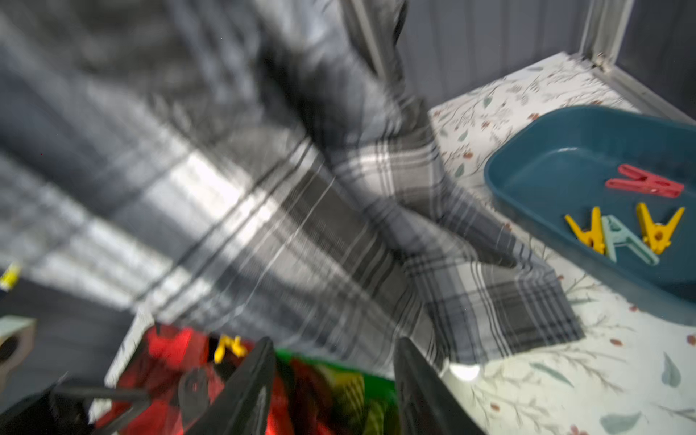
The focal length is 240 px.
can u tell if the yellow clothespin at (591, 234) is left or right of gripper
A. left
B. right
B.
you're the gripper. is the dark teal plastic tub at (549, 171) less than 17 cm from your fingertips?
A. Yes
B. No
B.
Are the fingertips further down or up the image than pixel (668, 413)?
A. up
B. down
A.
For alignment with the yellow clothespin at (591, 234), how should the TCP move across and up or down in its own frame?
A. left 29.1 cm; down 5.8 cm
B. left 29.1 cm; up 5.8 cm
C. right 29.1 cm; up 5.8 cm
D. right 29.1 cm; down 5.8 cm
D.
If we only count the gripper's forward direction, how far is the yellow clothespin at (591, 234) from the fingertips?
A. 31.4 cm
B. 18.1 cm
B.
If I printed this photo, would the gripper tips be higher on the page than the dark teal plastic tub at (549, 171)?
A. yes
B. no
B.
